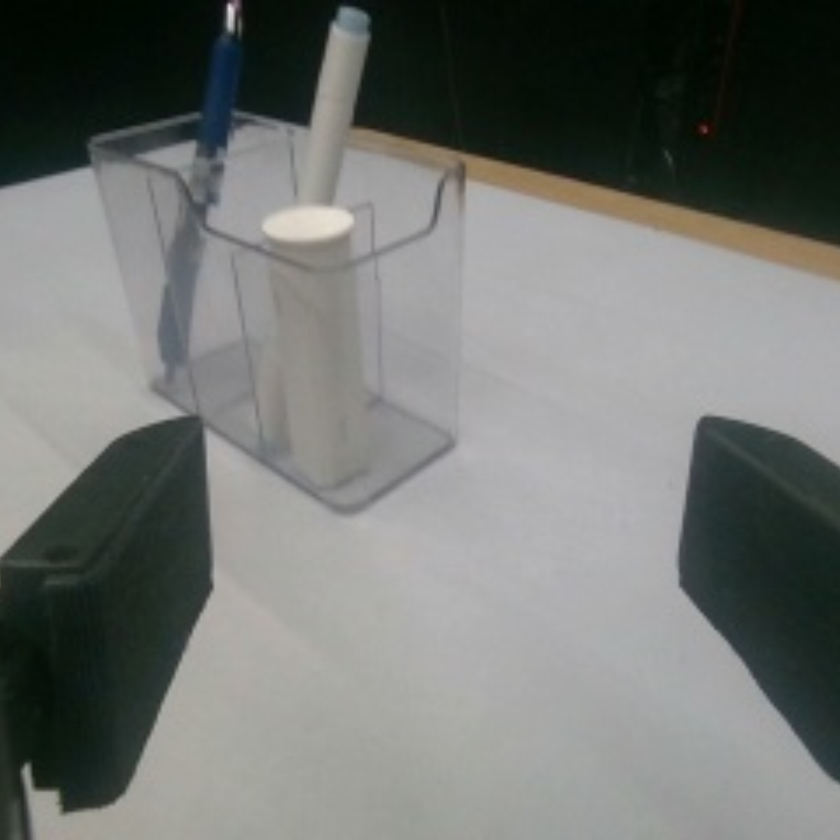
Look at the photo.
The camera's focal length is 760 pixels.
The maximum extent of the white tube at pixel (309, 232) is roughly 3 in.
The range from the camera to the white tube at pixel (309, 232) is 8 in.
